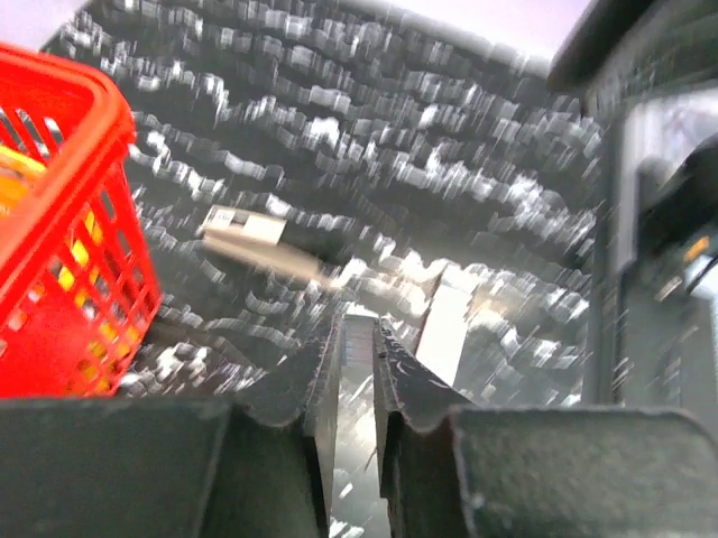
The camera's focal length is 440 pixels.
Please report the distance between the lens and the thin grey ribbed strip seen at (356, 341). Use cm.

about 14.5 centimeters

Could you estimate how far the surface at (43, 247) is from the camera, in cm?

about 18.2 centimeters

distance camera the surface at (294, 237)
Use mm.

about 408 millimeters

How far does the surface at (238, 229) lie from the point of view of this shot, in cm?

about 41.0 centimeters

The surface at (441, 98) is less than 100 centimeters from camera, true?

yes

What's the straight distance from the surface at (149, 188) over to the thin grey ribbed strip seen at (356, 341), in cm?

about 40.0 centimeters

